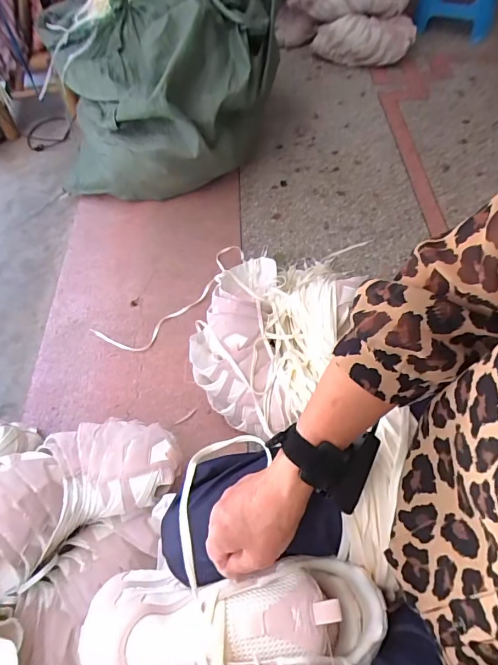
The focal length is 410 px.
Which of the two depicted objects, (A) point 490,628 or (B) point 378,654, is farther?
(B) point 378,654

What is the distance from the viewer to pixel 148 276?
1165mm

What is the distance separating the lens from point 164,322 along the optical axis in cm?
105.9

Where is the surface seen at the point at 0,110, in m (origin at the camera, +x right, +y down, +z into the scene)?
(-0.859, -0.769, 1.436)

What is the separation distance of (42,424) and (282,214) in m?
0.849

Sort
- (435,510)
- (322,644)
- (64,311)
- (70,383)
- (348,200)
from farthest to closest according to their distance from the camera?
(348,200)
(64,311)
(70,383)
(322,644)
(435,510)

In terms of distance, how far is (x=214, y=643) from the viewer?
0.347 meters

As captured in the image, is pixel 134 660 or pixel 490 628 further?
pixel 134 660

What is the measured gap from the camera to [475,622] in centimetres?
26.7

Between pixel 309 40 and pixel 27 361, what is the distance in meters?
1.792

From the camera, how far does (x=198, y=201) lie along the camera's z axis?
1248mm

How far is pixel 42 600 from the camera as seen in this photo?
0.630m

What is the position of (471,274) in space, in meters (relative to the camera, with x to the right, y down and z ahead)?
(0.137, -0.035, 0.247)

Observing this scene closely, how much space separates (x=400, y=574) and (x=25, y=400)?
0.904m

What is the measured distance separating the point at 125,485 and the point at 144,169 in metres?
0.842

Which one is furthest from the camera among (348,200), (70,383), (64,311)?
(348,200)

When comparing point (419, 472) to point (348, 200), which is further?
point (348, 200)

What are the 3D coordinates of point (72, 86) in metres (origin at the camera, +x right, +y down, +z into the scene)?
(-0.461, -0.646, 1.078)

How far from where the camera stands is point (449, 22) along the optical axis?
182.9cm

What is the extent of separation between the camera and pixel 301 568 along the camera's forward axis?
382 mm

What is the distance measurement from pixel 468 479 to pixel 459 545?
58 mm

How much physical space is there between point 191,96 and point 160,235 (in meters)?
0.383

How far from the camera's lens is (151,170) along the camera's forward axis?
113.6 centimetres
